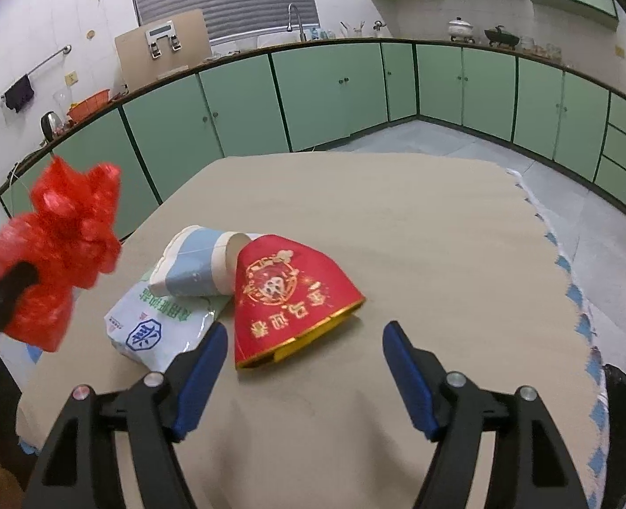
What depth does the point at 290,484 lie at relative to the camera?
0.112 meters

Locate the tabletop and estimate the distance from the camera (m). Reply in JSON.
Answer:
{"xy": [393, 234], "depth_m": 0.258}

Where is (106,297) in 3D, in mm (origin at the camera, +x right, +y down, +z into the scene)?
(-256, 52, 260)

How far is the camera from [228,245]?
196 mm

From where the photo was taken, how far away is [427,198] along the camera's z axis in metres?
0.292

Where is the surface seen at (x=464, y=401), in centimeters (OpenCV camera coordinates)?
(4.6, 4.4, 6.2)

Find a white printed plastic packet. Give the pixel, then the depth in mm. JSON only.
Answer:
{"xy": [163, 326], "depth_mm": 203}

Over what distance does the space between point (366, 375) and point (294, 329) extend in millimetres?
56

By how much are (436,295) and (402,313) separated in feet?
0.108

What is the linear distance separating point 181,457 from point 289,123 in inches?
68.64

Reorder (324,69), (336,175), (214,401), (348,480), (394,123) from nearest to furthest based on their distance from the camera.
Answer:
(348,480), (214,401), (336,175), (324,69), (394,123)

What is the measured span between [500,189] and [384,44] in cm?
203.2

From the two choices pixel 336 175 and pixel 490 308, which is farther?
pixel 336 175

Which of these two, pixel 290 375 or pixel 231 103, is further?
pixel 231 103

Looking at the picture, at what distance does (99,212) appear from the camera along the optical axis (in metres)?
0.108

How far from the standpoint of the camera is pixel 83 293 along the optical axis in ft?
0.906

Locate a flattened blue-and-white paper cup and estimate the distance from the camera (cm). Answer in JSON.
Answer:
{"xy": [198, 265], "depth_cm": 19.3}

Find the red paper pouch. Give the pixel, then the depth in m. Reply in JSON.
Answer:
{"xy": [295, 301], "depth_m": 0.176}

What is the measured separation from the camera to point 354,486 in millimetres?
107

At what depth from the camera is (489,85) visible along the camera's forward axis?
139.9 cm

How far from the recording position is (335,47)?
1400 mm
